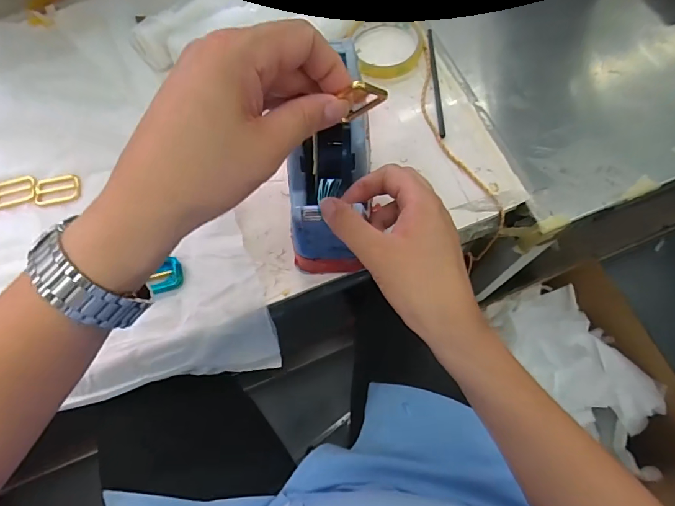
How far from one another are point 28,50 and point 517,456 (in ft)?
2.155

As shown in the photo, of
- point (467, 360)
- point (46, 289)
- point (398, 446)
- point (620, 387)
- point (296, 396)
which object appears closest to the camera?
point (46, 289)

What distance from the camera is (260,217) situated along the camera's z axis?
1.386 ft

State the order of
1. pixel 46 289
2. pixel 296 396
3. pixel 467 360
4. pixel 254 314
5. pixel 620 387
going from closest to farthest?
pixel 46 289 < pixel 467 360 < pixel 254 314 < pixel 620 387 < pixel 296 396

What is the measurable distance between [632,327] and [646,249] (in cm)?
63.4

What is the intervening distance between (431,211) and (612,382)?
2.349 ft

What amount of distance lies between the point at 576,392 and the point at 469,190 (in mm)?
593

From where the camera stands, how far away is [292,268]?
40.3cm

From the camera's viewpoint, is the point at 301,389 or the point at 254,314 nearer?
the point at 254,314

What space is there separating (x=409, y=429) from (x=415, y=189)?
28.1cm

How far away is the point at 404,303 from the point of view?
273 millimetres

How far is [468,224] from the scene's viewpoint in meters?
0.419

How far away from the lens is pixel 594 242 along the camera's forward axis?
3.377 ft

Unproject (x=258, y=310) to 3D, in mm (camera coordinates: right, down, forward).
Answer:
(-74, 54, 390)

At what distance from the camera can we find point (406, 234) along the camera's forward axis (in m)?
0.282

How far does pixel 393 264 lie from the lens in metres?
0.276

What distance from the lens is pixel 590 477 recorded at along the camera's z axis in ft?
0.881

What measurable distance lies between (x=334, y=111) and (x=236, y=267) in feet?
0.661

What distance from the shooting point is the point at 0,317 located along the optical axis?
0.723ft

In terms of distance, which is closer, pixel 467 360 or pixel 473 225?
pixel 467 360

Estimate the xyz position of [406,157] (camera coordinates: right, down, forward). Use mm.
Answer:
(75, -103, 446)

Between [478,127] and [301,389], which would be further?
[301,389]

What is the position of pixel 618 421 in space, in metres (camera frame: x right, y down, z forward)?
(0.540, 0.325, 0.786)
